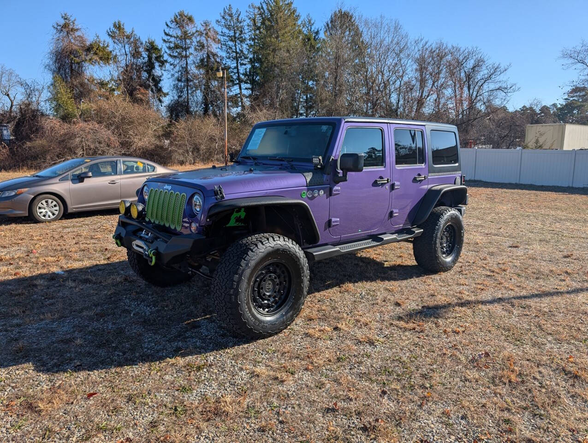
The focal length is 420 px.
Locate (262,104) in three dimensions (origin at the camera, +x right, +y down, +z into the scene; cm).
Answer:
(-321, -1176, 4241)

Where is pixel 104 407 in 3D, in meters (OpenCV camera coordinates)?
(-1.29, 1.27, 2.87)

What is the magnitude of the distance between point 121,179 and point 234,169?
6.08 m

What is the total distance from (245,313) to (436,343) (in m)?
1.79

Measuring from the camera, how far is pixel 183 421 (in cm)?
275

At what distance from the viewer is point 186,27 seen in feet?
145

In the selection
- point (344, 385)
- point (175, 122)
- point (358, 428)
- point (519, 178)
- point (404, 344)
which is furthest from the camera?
point (175, 122)

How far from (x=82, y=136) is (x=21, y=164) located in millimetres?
4872

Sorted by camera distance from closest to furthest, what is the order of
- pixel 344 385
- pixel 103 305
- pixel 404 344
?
pixel 344 385 → pixel 404 344 → pixel 103 305

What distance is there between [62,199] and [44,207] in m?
0.37

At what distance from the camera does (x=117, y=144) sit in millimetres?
27328

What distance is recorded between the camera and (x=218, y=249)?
401 cm

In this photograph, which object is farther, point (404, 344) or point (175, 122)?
point (175, 122)

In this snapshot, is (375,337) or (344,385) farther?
(375,337)

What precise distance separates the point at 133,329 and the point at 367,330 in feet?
7.40

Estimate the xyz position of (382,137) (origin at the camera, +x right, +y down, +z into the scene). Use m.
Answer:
(1.06, -1.01, 5.05)

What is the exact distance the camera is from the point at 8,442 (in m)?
2.53

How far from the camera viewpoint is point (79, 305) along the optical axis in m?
4.58

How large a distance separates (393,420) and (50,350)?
2.87 m

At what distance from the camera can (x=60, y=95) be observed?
29.5 metres

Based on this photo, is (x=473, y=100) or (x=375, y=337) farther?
(x=473, y=100)

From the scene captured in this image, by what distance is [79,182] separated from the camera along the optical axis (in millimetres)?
9250

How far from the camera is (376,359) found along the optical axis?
11.7ft
